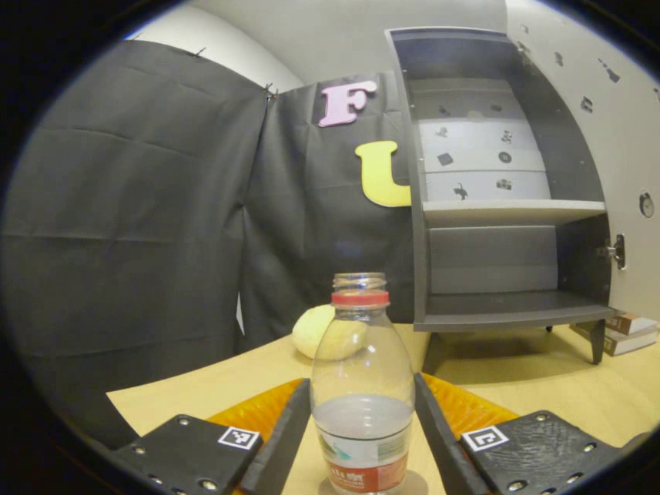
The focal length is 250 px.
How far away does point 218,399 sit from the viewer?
32.7 cm

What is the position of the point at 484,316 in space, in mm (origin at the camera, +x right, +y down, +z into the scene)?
(284, 144, 375)

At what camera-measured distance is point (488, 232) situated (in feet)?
1.813

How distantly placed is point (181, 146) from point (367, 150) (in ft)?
2.443

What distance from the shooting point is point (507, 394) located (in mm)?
264

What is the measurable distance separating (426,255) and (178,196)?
0.854 meters

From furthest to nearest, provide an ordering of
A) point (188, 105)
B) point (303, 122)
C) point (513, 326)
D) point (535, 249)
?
point (303, 122), point (188, 105), point (535, 249), point (513, 326)

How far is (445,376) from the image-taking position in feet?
1.258

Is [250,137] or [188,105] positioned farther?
[250,137]

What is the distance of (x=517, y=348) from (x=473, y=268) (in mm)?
274

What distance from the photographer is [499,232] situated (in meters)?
0.540

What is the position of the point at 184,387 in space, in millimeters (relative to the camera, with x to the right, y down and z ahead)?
(-305, 305, 352)

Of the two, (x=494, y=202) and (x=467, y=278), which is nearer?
(x=494, y=202)

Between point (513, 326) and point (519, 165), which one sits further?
point (519, 165)

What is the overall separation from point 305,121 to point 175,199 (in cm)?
69.0

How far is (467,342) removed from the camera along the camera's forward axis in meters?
0.526

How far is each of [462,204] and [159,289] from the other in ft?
2.982

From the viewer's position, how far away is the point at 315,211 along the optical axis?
0.932 metres

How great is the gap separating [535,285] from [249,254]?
1.033 m

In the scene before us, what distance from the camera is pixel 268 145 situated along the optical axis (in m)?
1.024

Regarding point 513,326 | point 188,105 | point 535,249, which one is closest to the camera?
point 513,326

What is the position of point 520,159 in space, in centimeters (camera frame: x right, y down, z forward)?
(53.6, -30.2, 51.1)

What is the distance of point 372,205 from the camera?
840mm
